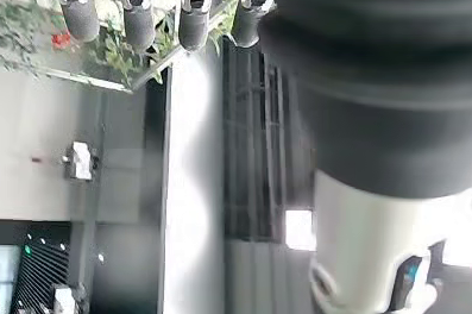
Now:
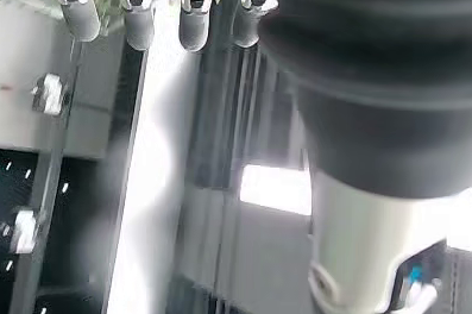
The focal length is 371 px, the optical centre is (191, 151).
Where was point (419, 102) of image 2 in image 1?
on the gripper
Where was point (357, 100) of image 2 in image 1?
on the gripper
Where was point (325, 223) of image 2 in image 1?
on the gripper
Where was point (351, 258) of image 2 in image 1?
on the gripper
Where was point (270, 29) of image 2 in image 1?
on the gripper
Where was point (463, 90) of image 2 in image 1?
on the gripper
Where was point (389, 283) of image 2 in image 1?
on the gripper
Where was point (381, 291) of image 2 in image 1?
on the gripper
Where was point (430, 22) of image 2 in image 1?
on the gripper
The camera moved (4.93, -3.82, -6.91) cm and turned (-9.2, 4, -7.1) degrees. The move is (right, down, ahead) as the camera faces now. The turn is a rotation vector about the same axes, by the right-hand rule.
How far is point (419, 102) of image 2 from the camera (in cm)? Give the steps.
Match in image 1: it moves with the camera, so can't triangulate
Depth by eye ≈ 5.8 cm
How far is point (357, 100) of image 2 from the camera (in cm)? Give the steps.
Match in image 1: it moves with the camera, so can't triangulate
Depth by eye ≈ 6.3 cm
